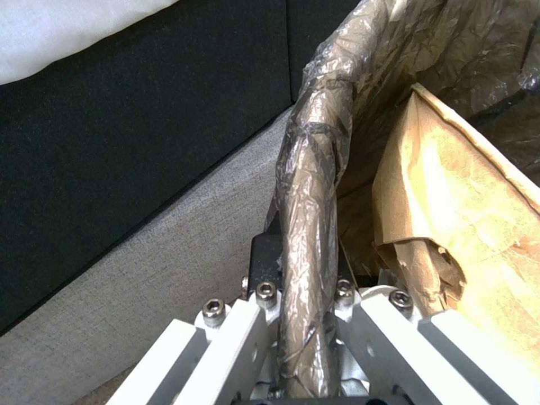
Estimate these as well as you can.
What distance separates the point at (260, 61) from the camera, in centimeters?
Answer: 31.8 cm.
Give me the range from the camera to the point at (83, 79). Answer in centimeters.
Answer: 20.7 cm.
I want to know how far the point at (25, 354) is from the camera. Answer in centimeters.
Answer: 31.0 cm.
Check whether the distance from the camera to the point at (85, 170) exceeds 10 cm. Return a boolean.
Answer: True
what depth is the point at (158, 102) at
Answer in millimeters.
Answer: 256 mm.
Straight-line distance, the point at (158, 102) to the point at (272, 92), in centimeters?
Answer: 14.9 cm.
